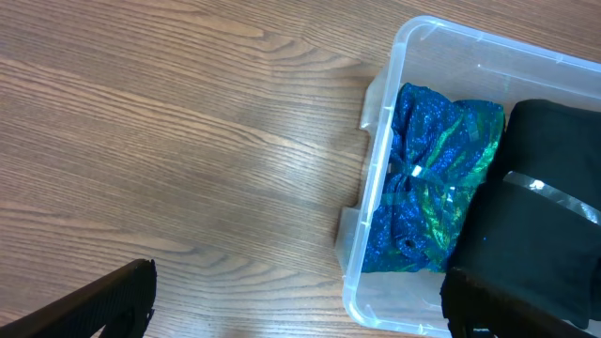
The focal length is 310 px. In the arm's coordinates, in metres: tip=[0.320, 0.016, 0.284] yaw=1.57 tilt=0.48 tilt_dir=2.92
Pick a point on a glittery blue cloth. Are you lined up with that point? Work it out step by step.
Glittery blue cloth: pixel (447, 131)
Where the gripper would land: (273, 198)
Offset right in the image ≈ 0.184 m
Offset up in the image ≈ 0.079 m
Image right, in the arm's axes = (cos(yaw), sin(yaw)) = (cos(1.57), sin(1.57)) = (0.001, 1.000)
Image up, in the arm's axes = (-sin(yaw), cos(yaw)) = (-1.000, 0.001)
Move = offset right * image right + offset up * image up = 0.184 * (0.001, 1.000) + 0.079 * (-1.000, 0.001) = (-0.079, 0.184) m
Goal = tip + move = (0.320, 0.016) + (-0.079, 0.184) = (0.241, 0.200) m
Length of the move = sqrt((-0.079)^2 + 0.184^2) = 0.200 m
Lined up (within 0.02 m)? 0.200 >= 0.02, so no
